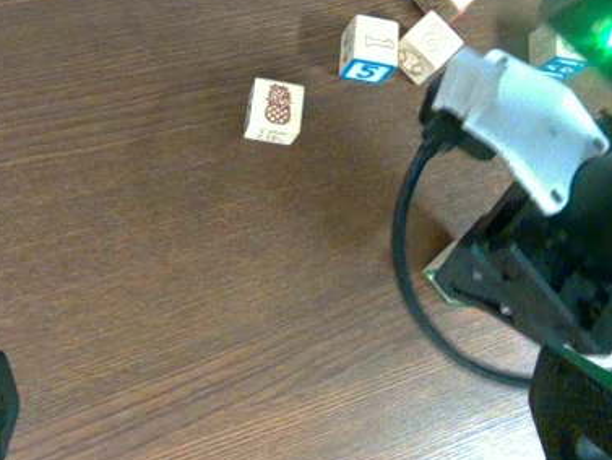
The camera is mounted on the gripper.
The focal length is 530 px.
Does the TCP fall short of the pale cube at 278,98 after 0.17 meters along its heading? yes
